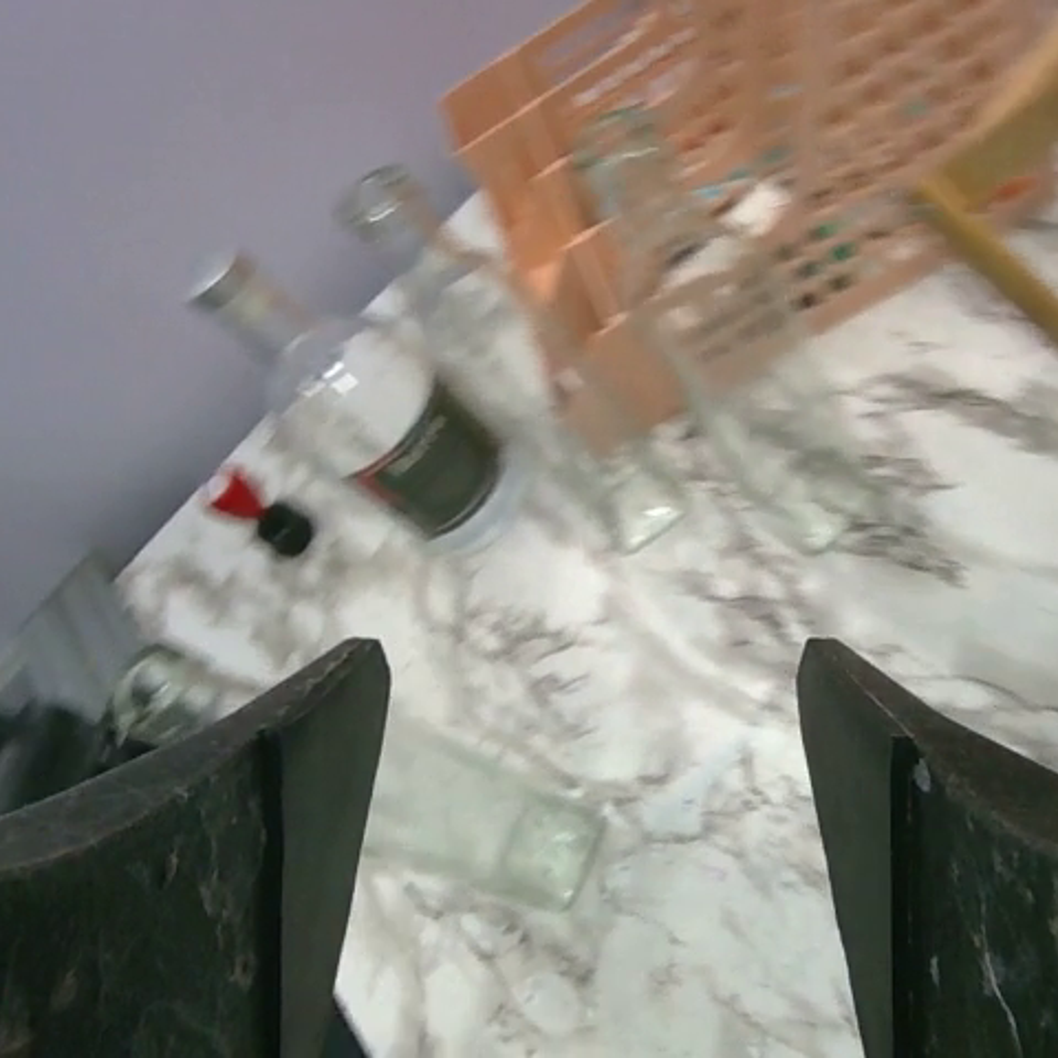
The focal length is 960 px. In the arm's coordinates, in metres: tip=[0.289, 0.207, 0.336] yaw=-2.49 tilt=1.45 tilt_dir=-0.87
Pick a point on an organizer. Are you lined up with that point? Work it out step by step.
Organizer: pixel (810, 93)
Going straight down, the gripper lands at: (934, 959)
Offset right in the picture ≈ 0.030 m (as if seen from straight overhead; perspective puts the point's pixel left of the landing spot)
Offset up in the picture ≈ 0.357 m
Picture right, in the arm's axes = (cos(yaw), sin(yaw)) = (cos(-2.49), sin(-2.49)) = (-0.795, -0.606)
Picture up, in the arm's axes = (-sin(yaw), cos(yaw)) = (0.606, -0.795)
Move = offset right × picture right + offset up × picture up = 0.030 × (-0.795, -0.606) + 0.357 × (0.606, -0.795) = (0.192, -0.302) m
Goal = tip + move = (0.289, 0.207) + (0.192, -0.302) = (0.481, -0.095) m
Distance to move = √(0.192² + (-0.302)²) = 0.358 m
Lined up (within 0.02 m)? 0.358 ≥ 0.02, so no
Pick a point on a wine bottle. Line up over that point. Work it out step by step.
Wine bottle: pixel (369, 417)
Going straight down, the gripper lands at: (934, 959)
Offset right in the picture ≈ -0.231 m
Offset up in the picture ≈ 0.267 m
Picture right, in the arm's axes = (cos(yaw), sin(yaw)) = (cos(-2.49), sin(-2.49)) = (-0.795, -0.606)
Picture up, in the arm's axes = (-sin(yaw), cos(yaw)) = (0.606, -0.795)
Move = offset right × picture right + offset up × picture up = -0.231 × (-0.795, -0.606) + 0.267 × (0.606, -0.795) = (0.345, -0.072) m
Goal = tip + move = (0.289, 0.207) + (0.345, -0.072) = (0.634, 0.135) m
Distance to move = √(0.345² + (-0.072)²) = 0.352 m
Already lined up (within 0.02 m)? 0.352 ≥ 0.02, so no
